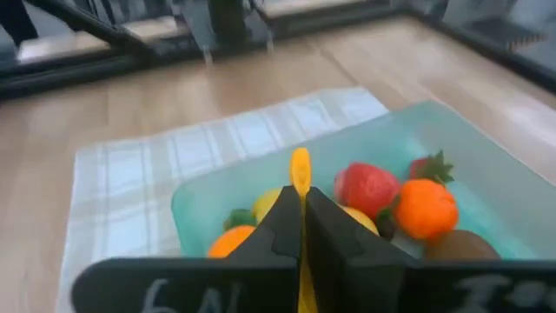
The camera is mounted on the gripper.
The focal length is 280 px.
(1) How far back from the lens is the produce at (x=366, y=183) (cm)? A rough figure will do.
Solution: Approximately 22 centimeters.
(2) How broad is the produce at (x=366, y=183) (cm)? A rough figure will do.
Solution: Approximately 5 centimeters.
